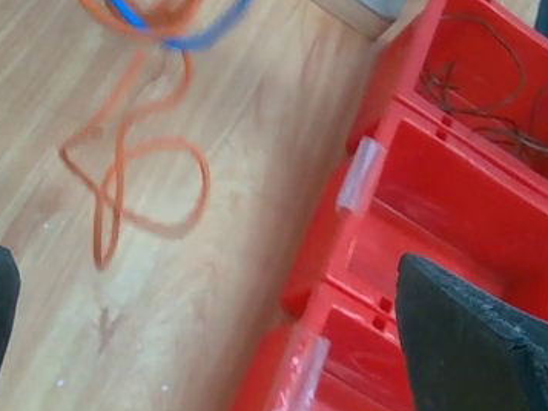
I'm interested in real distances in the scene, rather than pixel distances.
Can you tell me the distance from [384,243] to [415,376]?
299 millimetres

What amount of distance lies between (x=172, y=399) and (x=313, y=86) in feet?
0.751

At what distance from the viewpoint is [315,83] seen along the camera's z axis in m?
0.459

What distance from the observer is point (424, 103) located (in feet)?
1.256

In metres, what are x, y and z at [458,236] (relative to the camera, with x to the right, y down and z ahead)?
(0.119, 0.020, 0.445)

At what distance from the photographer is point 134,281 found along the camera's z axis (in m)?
0.357

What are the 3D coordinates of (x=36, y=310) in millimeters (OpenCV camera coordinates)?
(-121, 54, 330)

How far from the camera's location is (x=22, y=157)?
0.352 m

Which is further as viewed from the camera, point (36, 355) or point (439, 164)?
point (439, 164)

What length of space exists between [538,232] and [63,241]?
0.911 ft

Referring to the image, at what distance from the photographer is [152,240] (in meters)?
0.370

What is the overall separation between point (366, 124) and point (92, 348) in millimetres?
204

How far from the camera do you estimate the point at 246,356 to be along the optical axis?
371 millimetres

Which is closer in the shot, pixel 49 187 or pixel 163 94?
pixel 49 187

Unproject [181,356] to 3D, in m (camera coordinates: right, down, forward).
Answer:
(-0.050, 0.081, 0.355)

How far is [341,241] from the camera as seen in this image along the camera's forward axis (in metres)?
0.327

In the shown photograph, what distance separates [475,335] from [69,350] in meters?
0.264

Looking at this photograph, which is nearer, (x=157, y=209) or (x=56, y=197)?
(x=56, y=197)

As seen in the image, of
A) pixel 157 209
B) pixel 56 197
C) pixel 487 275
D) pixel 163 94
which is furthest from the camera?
pixel 487 275

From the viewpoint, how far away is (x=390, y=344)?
324mm

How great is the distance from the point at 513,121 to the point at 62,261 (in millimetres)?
336

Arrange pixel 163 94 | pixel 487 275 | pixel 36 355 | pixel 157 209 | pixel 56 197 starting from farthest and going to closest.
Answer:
pixel 487 275 > pixel 163 94 > pixel 157 209 > pixel 56 197 > pixel 36 355

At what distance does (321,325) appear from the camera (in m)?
0.307
